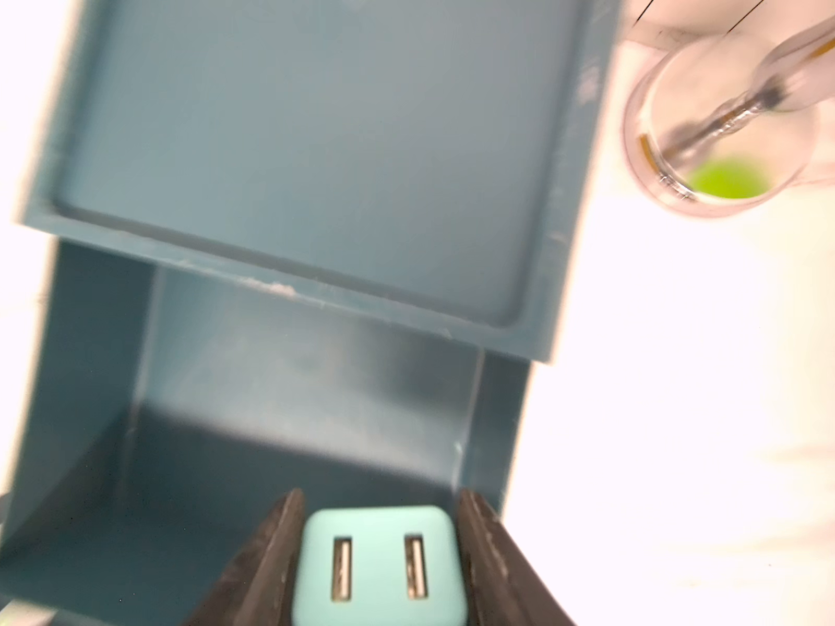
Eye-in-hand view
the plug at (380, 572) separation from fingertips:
2 centimeters
